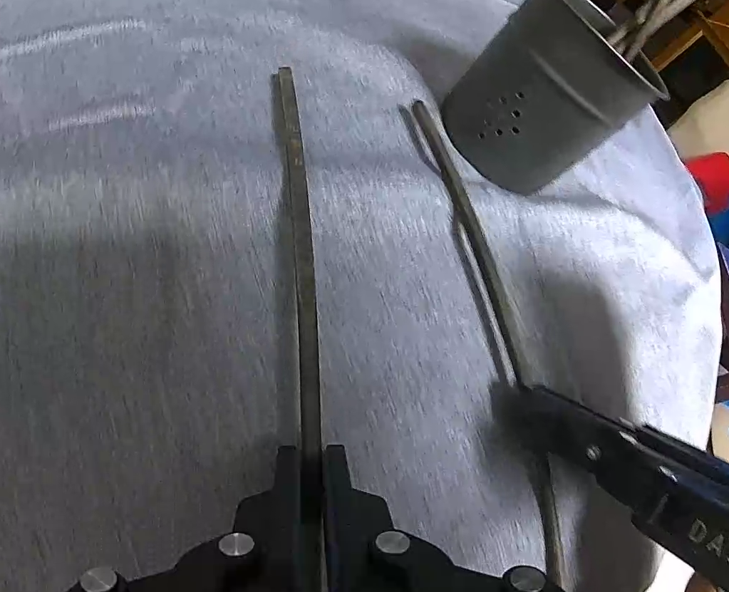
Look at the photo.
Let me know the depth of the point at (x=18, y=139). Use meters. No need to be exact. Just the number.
0.12
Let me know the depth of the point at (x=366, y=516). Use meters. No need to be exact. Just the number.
0.09
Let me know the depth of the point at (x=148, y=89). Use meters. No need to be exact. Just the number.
0.16
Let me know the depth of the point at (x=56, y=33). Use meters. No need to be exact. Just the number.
0.15
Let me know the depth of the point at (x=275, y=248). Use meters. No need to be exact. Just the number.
0.15
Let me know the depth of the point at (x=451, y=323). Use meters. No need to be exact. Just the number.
0.17
